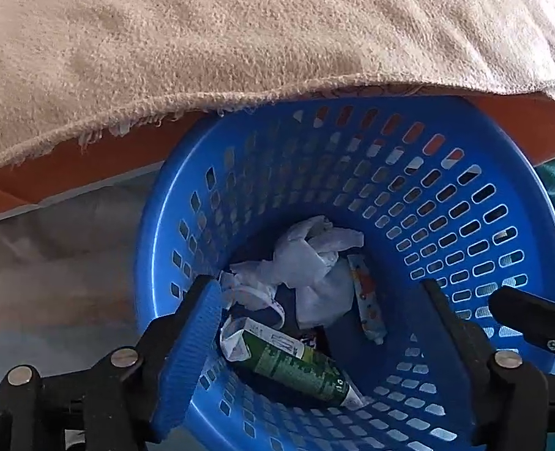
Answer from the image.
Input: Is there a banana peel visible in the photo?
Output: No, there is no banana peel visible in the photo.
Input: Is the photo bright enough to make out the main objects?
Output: Yes, the lighting is somewhat dim in places, but the main objects can be made out.
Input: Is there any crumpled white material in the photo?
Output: Yes, there is crumpled white material in the photo.
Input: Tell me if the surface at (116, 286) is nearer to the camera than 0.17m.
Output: No.
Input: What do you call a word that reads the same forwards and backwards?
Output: A word that reads the same forwards and backwards is called a palindrome.
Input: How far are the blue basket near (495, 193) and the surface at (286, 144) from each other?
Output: 0.155m.
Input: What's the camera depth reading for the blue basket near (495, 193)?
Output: 0.233m.
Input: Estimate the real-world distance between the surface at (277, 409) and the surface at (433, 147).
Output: 0.241m.
